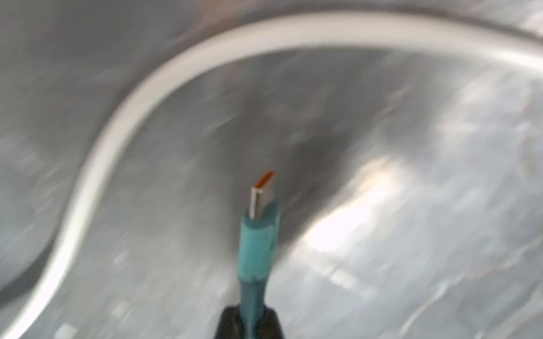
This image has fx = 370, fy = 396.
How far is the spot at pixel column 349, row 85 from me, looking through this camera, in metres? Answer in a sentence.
In camera coordinates, the spot at pixel column 349, row 85 has a depth of 0.074 m.
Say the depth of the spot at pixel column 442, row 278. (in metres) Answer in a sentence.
In camera coordinates, the spot at pixel column 442, row 278 has a depth of 0.099 m.
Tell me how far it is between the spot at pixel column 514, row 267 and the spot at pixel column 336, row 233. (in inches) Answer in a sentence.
From the spot at pixel column 514, row 267 to the spot at pixel column 336, row 233 it is 1.6 in.
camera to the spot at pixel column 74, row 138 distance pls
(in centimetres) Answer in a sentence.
Along the camera's viewing axis, the spot at pixel column 74, row 138 is 9.3 cm out.
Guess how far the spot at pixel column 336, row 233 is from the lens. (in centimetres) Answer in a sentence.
Relative to the camera, the spot at pixel column 336, row 233 sits at a depth of 9.7 cm.
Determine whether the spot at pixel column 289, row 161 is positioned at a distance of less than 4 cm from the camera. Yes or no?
no
